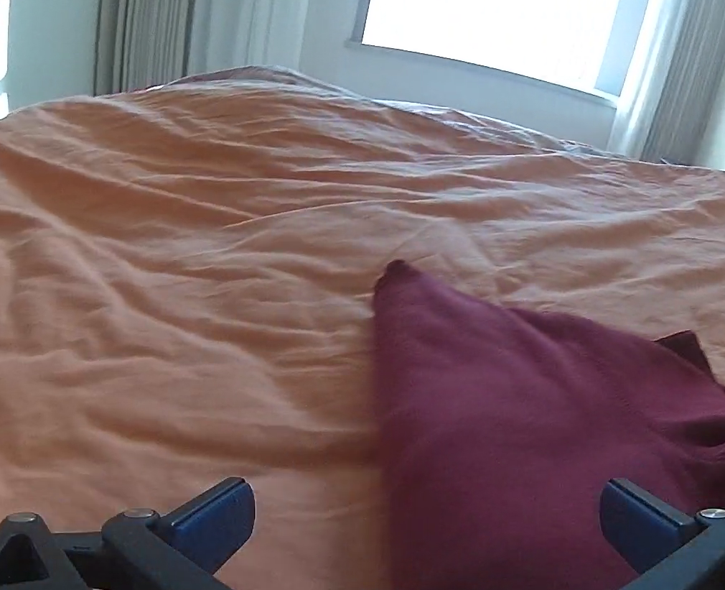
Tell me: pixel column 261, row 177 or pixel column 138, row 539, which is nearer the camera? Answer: pixel column 138, row 539
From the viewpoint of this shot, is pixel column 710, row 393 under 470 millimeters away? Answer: yes
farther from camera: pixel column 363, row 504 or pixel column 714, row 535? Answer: pixel column 363, row 504
